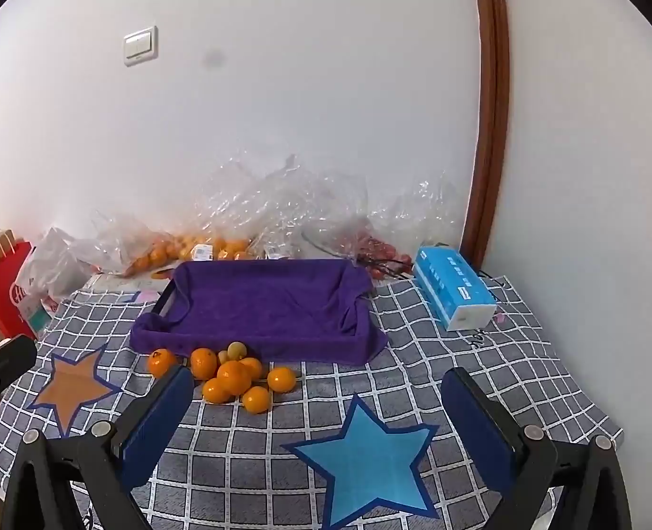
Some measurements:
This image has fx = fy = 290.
Q1. What's the depth of pixel (231,387) in this frame?
1. 61.5 centimetres
2. 14.2 centimetres
3. 6.8 centimetres
4. 29.5 centimetres
A1. 4.

Q2. Check if pixel (98,129) is closer to camera than pixel (420,393).
1. Yes
2. No
A2. 2.

Q3. Which is the more distant of pixel (189,95) and pixel (460,511)?
1. pixel (189,95)
2. pixel (460,511)
A3. 1.

Q4. Is pixel (468,211) further back in the scene than pixel (269,414)?
1. No
2. Yes
A4. 2.

